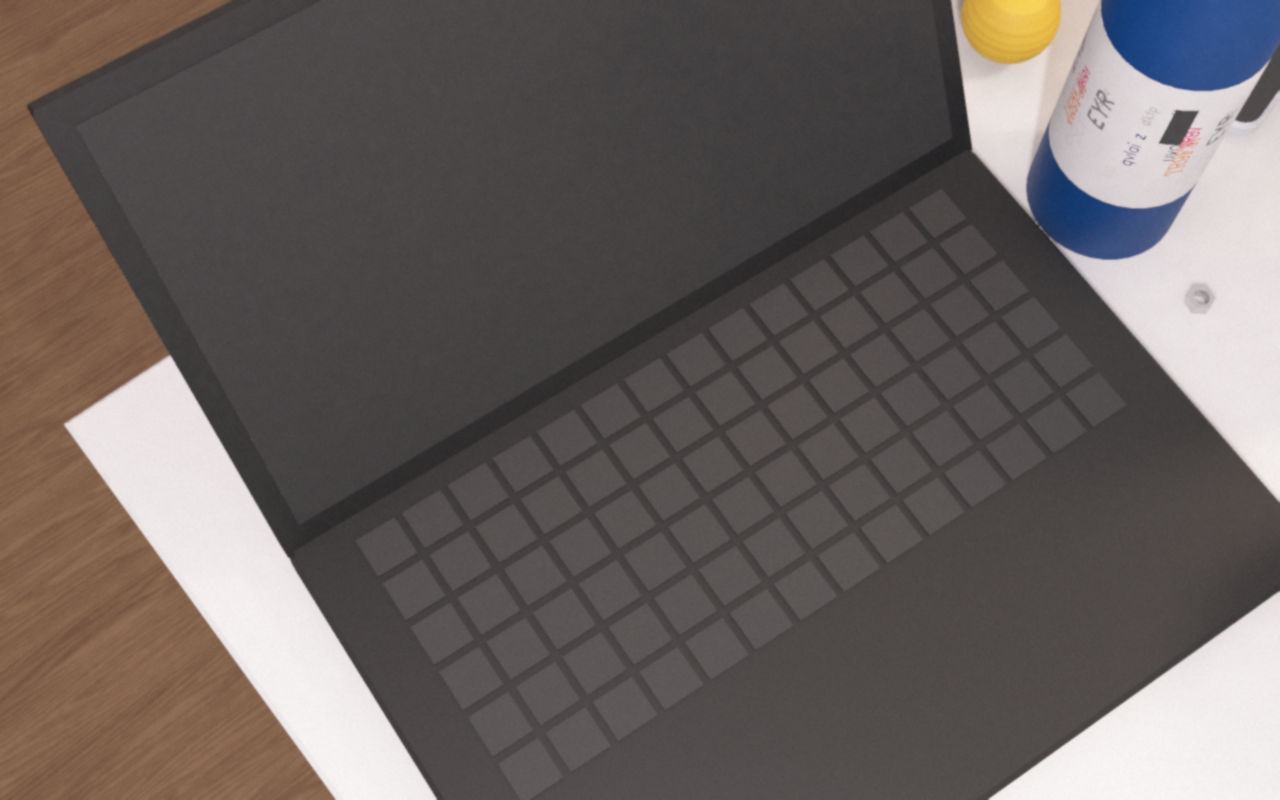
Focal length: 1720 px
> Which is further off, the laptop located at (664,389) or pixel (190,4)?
pixel (190,4)
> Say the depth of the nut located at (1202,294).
66.5 cm
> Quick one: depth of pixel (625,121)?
58.6 cm
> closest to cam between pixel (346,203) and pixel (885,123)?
pixel (346,203)
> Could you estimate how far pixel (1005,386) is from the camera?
63.5 cm
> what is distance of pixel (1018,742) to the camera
58.2 cm
